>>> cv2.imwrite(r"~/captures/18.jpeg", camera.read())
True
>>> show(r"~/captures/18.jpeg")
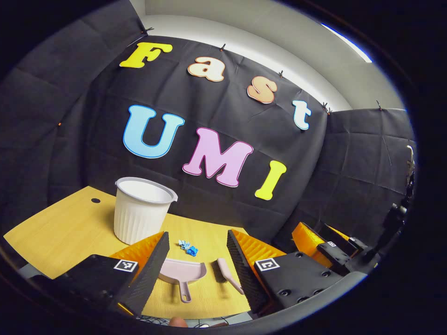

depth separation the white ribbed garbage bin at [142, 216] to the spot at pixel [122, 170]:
31.2 cm
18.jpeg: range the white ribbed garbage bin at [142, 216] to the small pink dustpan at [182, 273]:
27.3 cm
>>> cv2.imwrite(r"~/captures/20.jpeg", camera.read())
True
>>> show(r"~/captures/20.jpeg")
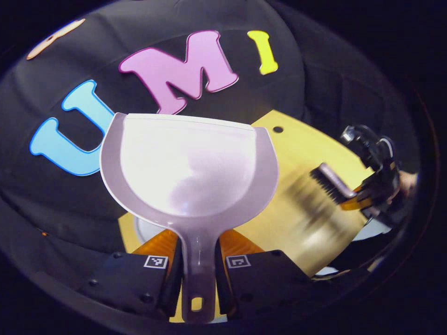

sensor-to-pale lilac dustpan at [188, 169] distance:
15.7 cm
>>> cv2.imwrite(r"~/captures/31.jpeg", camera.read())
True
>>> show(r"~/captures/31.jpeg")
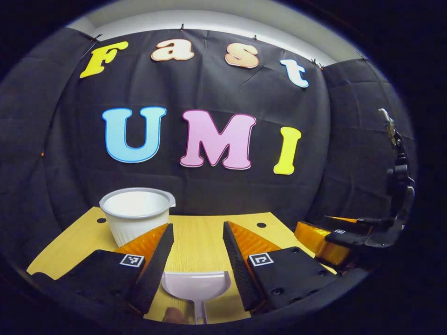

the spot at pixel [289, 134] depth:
55.3 cm
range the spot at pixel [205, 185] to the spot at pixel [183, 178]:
8.4 cm
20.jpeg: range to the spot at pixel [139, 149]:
13.9 cm
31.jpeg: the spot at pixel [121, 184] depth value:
44.4 cm
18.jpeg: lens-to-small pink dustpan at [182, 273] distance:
37.1 cm
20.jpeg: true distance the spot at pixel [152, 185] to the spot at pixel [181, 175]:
3.4 cm
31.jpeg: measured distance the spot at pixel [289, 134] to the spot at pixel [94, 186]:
81.9 cm
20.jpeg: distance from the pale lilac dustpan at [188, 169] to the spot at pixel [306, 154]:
40.6 cm
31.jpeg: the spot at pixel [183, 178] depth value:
50.3 cm
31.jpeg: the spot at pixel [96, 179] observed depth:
41.5 cm
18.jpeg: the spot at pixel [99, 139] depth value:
64.8 cm
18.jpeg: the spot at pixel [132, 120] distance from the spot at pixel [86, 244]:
75.6 cm
